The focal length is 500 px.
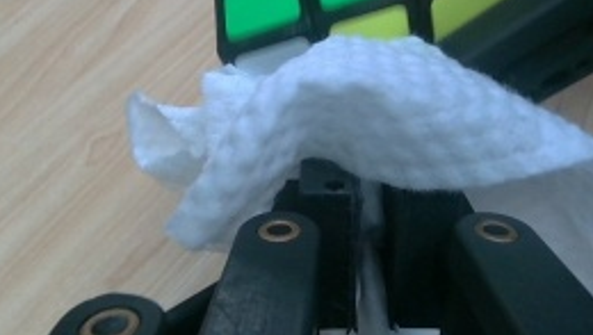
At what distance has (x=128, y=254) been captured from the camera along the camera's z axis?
204 mm

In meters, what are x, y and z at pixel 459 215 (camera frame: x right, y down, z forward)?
(0.026, 0.008, 0.078)

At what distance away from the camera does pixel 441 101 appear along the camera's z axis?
0.07m

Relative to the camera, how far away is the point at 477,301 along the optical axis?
6.4 cm

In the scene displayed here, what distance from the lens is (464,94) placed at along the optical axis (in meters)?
0.07

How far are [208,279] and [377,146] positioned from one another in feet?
0.43

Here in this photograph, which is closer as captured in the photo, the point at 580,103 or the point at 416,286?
the point at 416,286

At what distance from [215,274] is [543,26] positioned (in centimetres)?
14.8

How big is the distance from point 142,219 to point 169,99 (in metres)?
0.06

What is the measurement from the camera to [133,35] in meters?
0.27

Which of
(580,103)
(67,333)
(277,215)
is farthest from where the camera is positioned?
(580,103)

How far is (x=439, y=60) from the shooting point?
0.08 metres

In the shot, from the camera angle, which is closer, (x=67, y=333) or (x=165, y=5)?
(x=67, y=333)

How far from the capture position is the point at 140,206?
0.21m

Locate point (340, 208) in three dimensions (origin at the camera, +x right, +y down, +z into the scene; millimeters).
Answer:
(7, 7, 80)

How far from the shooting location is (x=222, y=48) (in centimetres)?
9.0

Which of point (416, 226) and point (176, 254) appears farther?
point (176, 254)

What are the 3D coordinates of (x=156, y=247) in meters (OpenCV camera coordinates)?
(-0.056, 0.032, 0.203)

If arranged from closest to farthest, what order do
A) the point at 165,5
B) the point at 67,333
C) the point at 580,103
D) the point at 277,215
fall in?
the point at 67,333, the point at 277,215, the point at 580,103, the point at 165,5

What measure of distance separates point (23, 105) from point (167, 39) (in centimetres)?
8.1

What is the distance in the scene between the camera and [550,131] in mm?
78
